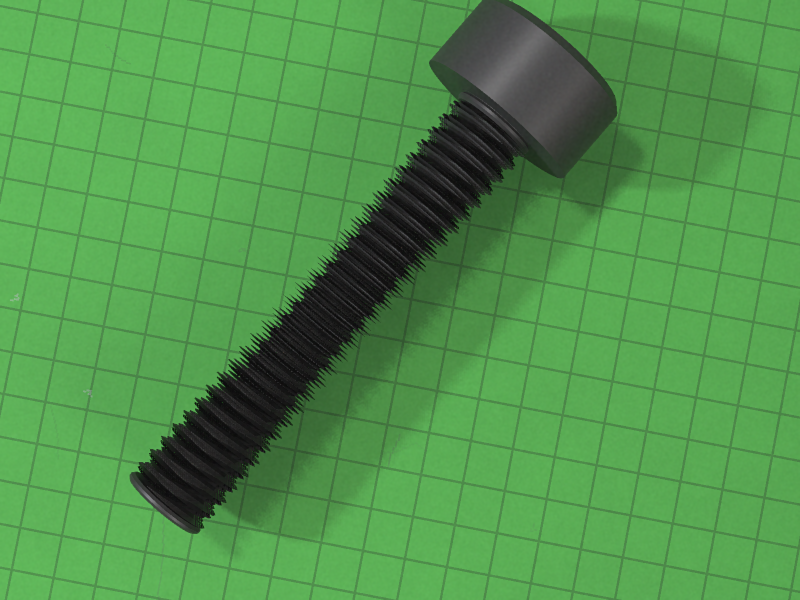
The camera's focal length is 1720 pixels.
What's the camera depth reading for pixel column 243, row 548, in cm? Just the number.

38.2

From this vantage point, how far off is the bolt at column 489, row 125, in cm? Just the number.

35.8

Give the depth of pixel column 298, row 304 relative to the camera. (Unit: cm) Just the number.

36.3

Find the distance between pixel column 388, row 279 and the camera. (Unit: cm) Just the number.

36.1

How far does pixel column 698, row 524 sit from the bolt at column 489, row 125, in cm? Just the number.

10.2

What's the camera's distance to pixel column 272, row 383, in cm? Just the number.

35.8

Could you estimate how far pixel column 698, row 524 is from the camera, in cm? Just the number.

38.2

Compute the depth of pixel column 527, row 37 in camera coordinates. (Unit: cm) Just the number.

34.9

